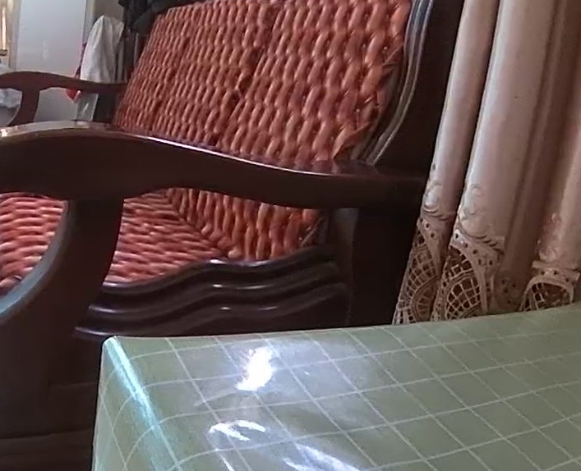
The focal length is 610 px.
What is the direct line distance between the wooden armchair @ column 206, row 162 and the surface at column 440, row 213 in cm?
27.8 cm
Which of the surface at column 507, row 191 or the surface at column 343, row 112 is the shorter distance from the camera?
the surface at column 507, row 191
Is the surface at column 31, row 270 nearer the camera than the surface at column 151, row 223, or is it the reverse?
the surface at column 31, row 270
Which is the more faraway one, the surface at column 133, row 427 or the wooden armchair @ column 206, row 162?
the wooden armchair @ column 206, row 162
Determine the distance from the surface at column 31, row 270 to the surface at column 136, row 233. (Unit: cm)
40.1 cm
The surface at column 440, row 213 is how far from the camera in cm?
72.0 cm
